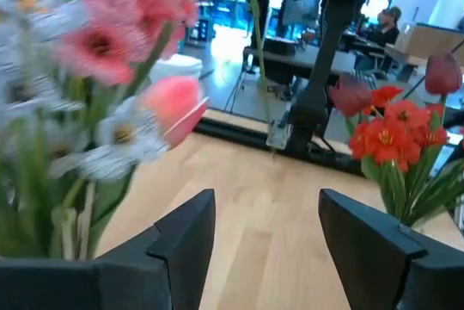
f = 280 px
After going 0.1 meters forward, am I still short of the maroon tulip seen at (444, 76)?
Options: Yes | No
Yes
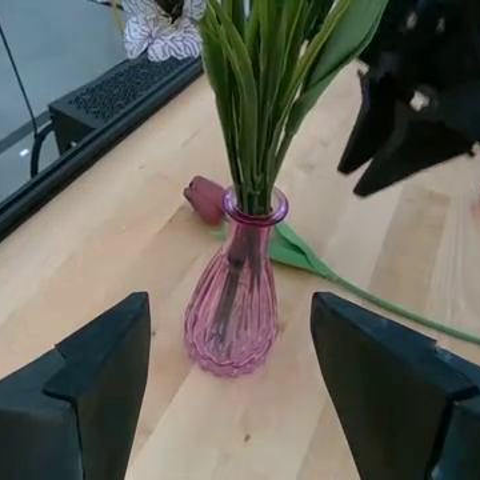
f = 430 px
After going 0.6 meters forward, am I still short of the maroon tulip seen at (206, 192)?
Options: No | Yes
No
